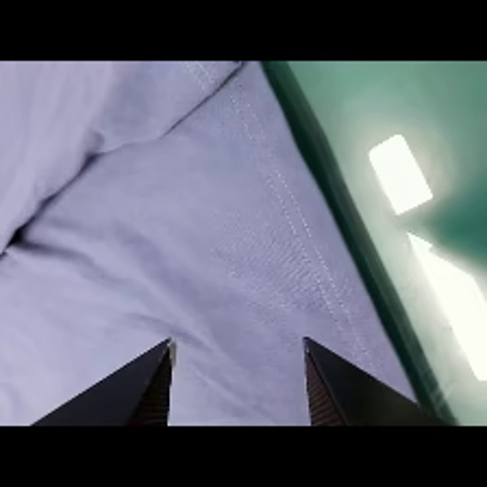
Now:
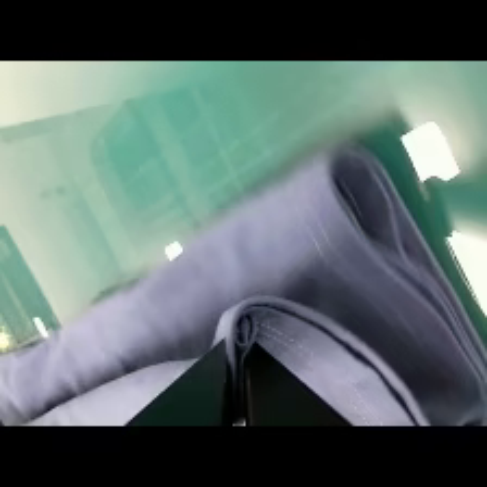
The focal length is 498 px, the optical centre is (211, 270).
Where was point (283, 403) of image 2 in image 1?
on the gripper
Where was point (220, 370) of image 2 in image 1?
on the gripper
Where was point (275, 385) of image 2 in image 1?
on the gripper
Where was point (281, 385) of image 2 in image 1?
on the gripper
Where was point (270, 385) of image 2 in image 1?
on the gripper
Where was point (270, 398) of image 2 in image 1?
on the gripper
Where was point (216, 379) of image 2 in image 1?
on the gripper
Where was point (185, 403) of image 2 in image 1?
on the gripper
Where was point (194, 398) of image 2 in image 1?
on the gripper
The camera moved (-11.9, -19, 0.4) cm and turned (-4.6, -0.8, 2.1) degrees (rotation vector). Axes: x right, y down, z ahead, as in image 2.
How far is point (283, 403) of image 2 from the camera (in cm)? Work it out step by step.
Match in image 1: it moves with the camera, so can't triangulate
Depth ≈ 13.6 cm
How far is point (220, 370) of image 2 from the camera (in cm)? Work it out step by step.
Match in image 1: it moves with the camera, so can't triangulate
Depth ≈ 16.1 cm
